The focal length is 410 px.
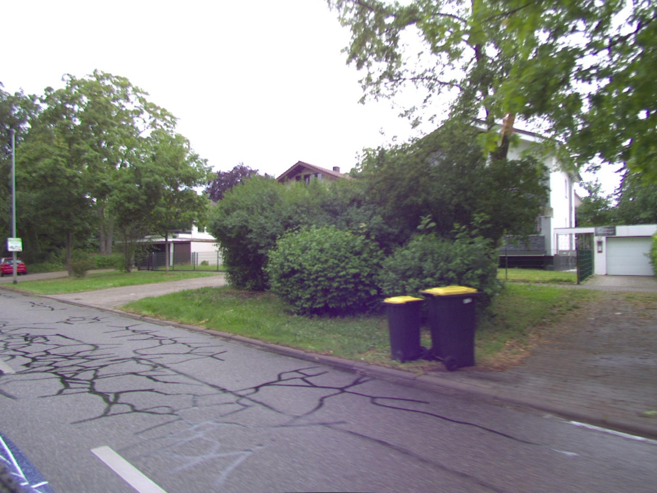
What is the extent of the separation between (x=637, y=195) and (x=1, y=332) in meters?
51.9

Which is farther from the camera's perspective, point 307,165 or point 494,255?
point 307,165

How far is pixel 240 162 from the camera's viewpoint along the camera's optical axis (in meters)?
72.3

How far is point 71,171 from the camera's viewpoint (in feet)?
79.2

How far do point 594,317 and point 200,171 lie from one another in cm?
2214

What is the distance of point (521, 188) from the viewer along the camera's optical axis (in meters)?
11.2

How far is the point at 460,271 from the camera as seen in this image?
7.43m

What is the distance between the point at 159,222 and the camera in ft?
91.5

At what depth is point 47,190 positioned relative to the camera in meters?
24.3

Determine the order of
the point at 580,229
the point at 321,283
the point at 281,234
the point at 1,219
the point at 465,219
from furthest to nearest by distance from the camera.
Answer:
1. the point at 1,219
2. the point at 580,229
3. the point at 281,234
4. the point at 465,219
5. the point at 321,283

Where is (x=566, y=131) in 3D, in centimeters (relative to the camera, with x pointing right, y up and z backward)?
(254, 119, -436)

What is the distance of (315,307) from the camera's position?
345 inches

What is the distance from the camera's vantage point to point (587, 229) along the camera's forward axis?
918 inches

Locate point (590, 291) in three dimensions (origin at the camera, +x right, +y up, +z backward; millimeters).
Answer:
(8132, -1355, -12661)

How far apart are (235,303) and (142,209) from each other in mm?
14901

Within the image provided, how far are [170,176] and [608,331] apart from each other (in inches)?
883

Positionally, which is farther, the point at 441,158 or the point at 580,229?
the point at 580,229

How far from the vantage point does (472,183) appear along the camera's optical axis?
8804 mm

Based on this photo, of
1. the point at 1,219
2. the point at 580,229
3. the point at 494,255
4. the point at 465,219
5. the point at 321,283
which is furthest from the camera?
the point at 1,219

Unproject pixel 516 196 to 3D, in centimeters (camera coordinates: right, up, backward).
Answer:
(480, 125, -1040)

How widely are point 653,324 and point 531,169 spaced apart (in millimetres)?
4269

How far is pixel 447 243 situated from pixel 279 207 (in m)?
5.36
